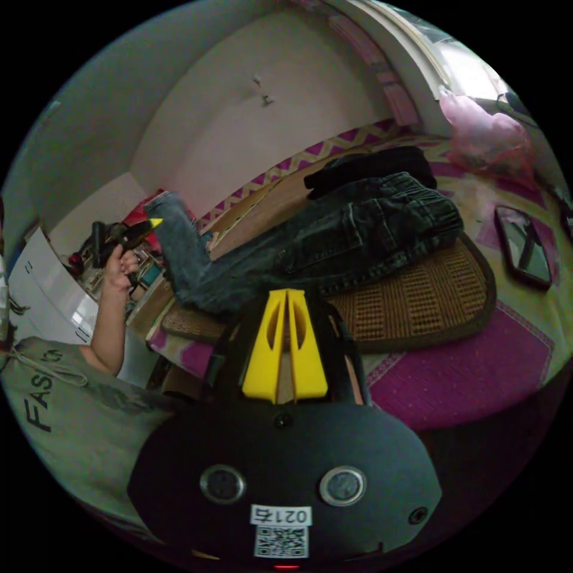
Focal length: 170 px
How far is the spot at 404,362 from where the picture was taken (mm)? 192
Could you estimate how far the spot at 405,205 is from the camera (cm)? 26.7
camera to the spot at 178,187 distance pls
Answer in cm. 262.4
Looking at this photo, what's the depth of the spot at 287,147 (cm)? 188.7
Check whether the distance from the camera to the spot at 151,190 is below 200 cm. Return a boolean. False
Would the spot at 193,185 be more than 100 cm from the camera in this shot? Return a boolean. True
